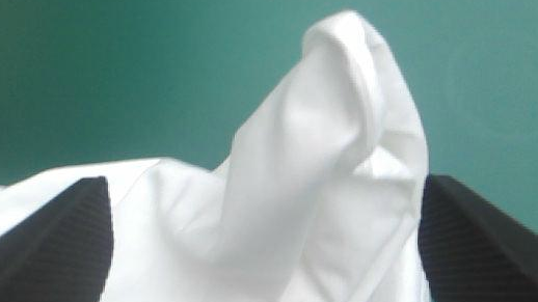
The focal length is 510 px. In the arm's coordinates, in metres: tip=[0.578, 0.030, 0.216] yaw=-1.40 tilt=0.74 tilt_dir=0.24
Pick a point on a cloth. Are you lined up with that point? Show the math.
Cloth: pixel (279, 249)
Where the gripper would land if it went straight down: (272, 246)
Error right in the picture ≈ 0.004 m
Error up in the picture ≈ -0.002 m
Picture right, in the arm's axes = (cos(yaw), sin(yaw)) = (cos(-1.40), sin(-1.40)) = (0.170, -0.985)
Picture up, in the arm's axes = (-sin(yaw), cos(yaw)) = (0.985, 0.170)
Move = error right · picture right + error up · picture up = 0.004 · (0.170, -0.985) + (-0.002) · (0.985, 0.170) = (-0.001, -0.004) m
Goal = tip + move = (0.578, 0.030) + (-0.001, -0.004) = (0.577, 0.026) m
Length of the move = √((-0.001)² + (-0.004)²) = 0.004 m
Lined up (within 0.02 m)? 0.004 < 0.02, so yes
